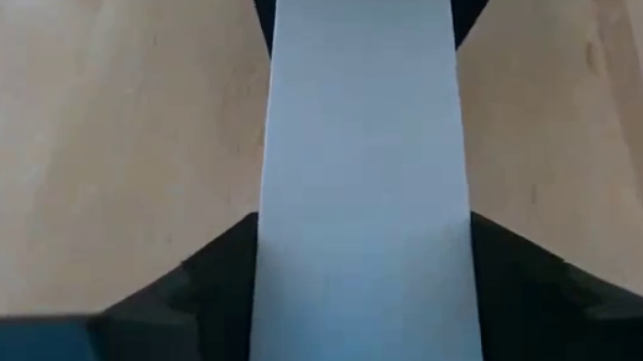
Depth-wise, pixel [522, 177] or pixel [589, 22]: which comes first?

Pixel [522, 177]

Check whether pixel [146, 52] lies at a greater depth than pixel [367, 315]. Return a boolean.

True

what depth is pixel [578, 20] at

6.8 in

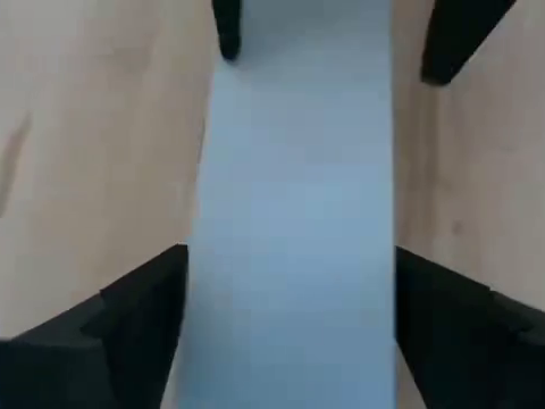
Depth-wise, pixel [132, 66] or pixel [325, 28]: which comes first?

Pixel [325, 28]

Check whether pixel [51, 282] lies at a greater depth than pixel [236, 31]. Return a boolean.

True

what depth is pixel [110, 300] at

2.8 in

